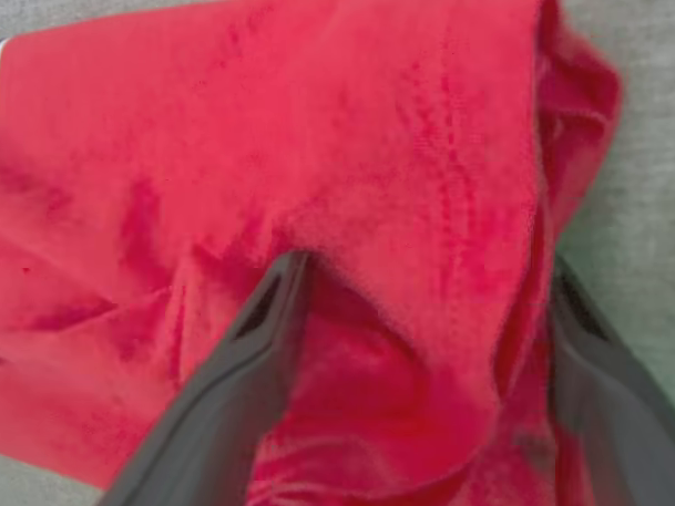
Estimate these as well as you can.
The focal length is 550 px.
[request] I'd like the distance from the camera to the surface at x=404, y=410.
[1] 19 centimeters
[2] 10 centimeters
[reply] 2
[request] I'd like the distance from the camera to the surface at x=200, y=186.
[1] 24 centimeters
[2] 4 centimeters
[3] 13 centimeters
[4] 7 centimeters
[reply] 3
[request] I'd like the distance from the camera to the surface at x=670, y=389.
[1] 15 centimeters
[2] 8 centimeters
[reply] 2
[request] I'd like the distance from the camera to the surface at x=607, y=248.
[1] 4 centimeters
[2] 9 centimeters
[reply] 2
